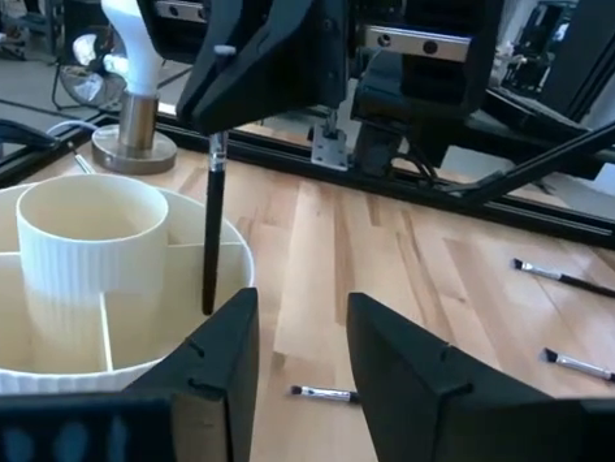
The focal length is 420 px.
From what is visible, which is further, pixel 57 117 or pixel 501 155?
pixel 57 117

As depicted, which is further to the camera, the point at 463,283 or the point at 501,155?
the point at 501,155

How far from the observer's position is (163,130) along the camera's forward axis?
54.1cm

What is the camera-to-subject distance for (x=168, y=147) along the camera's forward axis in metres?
0.495

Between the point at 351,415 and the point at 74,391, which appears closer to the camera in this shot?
the point at 74,391

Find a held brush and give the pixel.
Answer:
(211,220)

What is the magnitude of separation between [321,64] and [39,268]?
0.146 metres

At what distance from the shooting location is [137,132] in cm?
46.1

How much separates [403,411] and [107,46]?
3.370 m

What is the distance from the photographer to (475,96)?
18.5 cm

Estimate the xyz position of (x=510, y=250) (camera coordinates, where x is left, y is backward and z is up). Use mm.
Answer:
(-238, -517, -23)

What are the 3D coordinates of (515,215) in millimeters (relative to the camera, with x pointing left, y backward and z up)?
(-272, -579, 20)

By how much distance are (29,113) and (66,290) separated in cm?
299.3

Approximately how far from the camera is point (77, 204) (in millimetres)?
189

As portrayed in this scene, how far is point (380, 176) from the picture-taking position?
571mm

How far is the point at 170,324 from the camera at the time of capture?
0.211m

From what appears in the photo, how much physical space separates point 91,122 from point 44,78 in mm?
3329

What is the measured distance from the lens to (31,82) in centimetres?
296.6
